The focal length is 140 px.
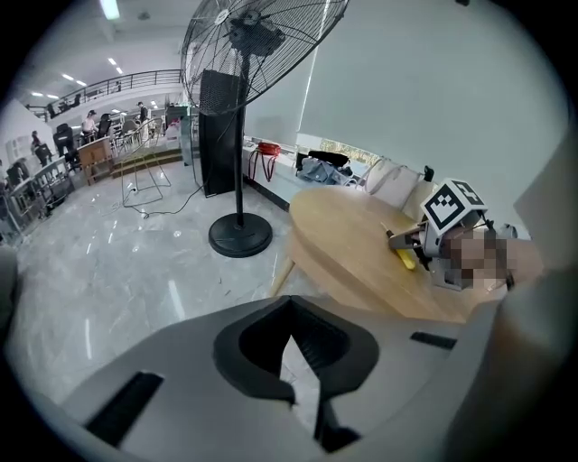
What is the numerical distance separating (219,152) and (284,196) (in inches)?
27.11

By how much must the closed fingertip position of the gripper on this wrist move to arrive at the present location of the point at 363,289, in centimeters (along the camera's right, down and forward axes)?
(11.3, 4.1, 8.5)

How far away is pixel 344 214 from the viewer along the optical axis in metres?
0.359

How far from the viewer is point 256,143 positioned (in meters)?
1.480

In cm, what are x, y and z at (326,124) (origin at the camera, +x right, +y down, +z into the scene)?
(26.1, -74.5, 78.5)

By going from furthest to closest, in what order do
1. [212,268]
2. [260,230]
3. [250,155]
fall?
[250,155] > [260,230] > [212,268]

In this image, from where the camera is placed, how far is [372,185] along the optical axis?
0.611 metres

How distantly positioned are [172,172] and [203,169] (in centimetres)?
112.6

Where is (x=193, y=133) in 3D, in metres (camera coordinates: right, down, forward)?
(-0.843, -0.865, 0.911)

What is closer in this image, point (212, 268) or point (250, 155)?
point (212, 268)

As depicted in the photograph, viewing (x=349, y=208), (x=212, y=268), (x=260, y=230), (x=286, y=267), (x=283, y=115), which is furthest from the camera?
(x=283, y=115)

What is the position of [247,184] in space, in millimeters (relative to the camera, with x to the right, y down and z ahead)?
(-471, -539, 1493)

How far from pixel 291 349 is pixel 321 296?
28.3 centimetres

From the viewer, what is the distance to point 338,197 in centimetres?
45.0

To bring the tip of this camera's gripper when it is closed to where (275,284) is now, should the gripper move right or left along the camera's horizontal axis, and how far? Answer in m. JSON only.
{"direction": "left", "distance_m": 0.061}

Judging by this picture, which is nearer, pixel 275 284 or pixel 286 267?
pixel 286 267

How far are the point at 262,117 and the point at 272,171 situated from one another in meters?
0.753

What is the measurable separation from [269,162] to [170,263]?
99.9cm

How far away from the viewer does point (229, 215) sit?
3.039ft

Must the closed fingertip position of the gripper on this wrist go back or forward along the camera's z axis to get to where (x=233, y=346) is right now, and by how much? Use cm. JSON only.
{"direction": "back", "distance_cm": 6.2}

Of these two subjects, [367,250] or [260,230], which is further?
[260,230]

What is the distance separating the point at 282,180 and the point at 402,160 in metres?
0.838

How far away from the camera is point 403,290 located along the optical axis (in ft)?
0.620

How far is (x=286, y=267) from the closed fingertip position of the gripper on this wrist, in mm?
371

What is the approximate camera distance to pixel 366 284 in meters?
0.192

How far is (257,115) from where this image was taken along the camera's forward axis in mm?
1239

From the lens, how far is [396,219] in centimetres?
41.8
